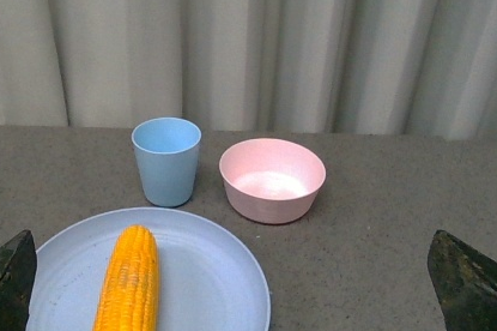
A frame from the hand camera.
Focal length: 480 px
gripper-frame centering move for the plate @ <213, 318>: 0.02 m to the right and 0.28 m down
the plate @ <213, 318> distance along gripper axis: 0.20 m
